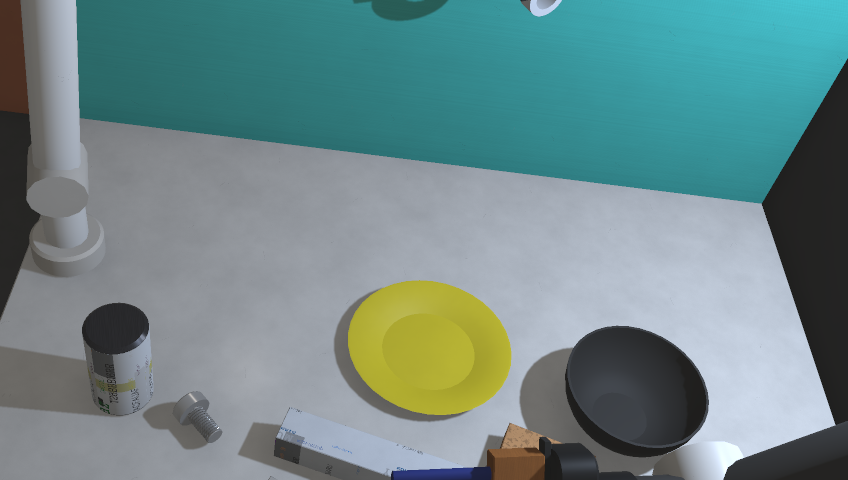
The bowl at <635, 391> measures 0.166 m across.
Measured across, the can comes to 0.063 m.
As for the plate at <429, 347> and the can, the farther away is the plate.
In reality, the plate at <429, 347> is 0.200 m wide.
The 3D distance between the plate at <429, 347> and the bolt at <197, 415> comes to 0.295 m.
